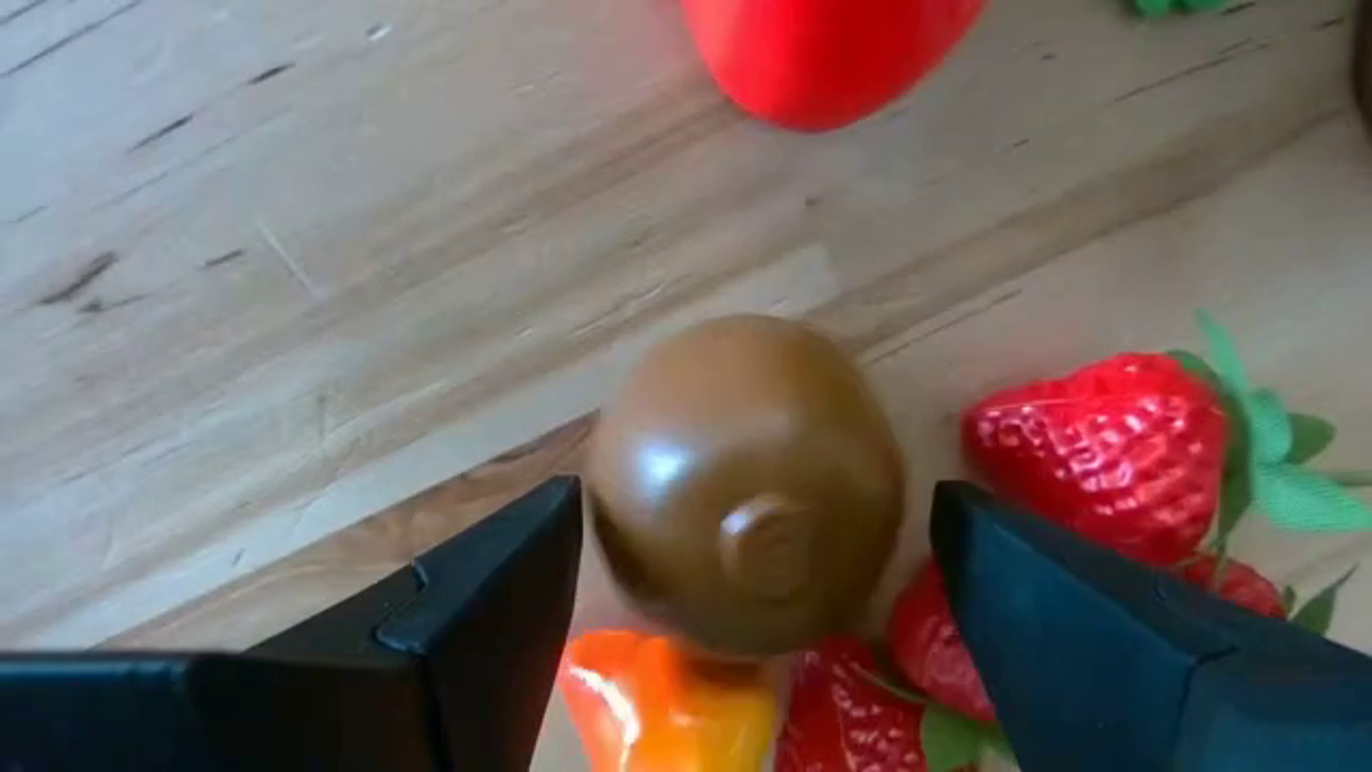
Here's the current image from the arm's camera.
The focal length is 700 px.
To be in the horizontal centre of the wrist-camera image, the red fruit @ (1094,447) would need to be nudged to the left.
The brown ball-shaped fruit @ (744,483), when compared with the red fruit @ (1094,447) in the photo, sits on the left.
